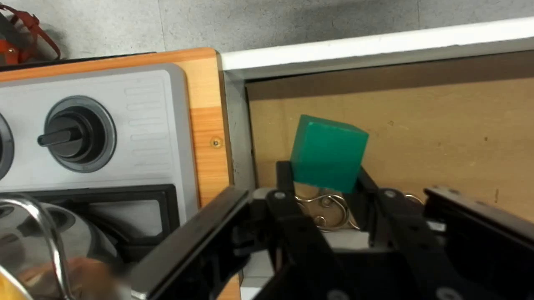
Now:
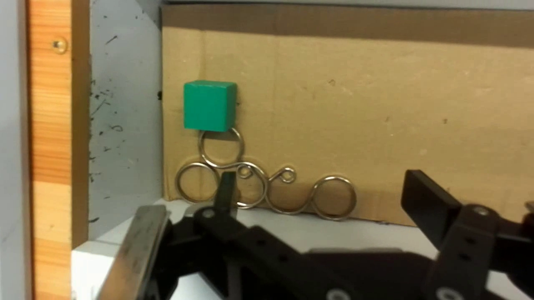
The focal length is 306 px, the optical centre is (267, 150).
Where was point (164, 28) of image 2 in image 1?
[251, 102]
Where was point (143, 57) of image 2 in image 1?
[244, 129]
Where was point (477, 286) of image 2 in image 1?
on the gripper
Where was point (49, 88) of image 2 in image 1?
[210, 173]
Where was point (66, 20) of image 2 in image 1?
[220, 125]
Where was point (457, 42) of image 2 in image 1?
[485, 79]
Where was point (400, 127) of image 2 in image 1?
[451, 149]
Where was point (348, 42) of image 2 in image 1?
[399, 91]
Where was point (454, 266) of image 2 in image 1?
on the gripper
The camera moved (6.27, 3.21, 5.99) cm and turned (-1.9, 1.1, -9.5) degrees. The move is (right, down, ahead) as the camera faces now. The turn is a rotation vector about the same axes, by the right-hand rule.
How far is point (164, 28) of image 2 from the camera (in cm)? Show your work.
Same point in image 1: (251, 102)
Lens distortion: small
Without the rotation = (251, 102) rotated by (1.9, -1.1, 9.5) degrees = (254, 89)
Shift in x = 254 - 164 = 90 px
Pixels from centre = 254 - 267 = -13 px
Depth = (focal length · move right - pixels from centre · move ahead) / shift = (306 · 6.27 - (-13) · 5.99) / 90 = (1918.62 - (-77.87)) / 90 = 1996.49 / 90 = 22.2 cm
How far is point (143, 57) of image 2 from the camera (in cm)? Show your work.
Same point in image 1: (244, 129)
Lens distortion: small
Without the rotation = (244, 129) rotated by (1.9, -1.1, 9.5) degrees = (243, 115)
Shift in x = 243 - 143 = 100 px
Pixels from centre = 243 - 267 = -24 px
Depth = (focal length · move right - pixels from centre · move ahead) / shift = (306 · 6.27 - (-24) · 5.99) / 100 = (1918.62 - (-143.76)) / 100 = 2062.38 / 100 = 20.6 cm
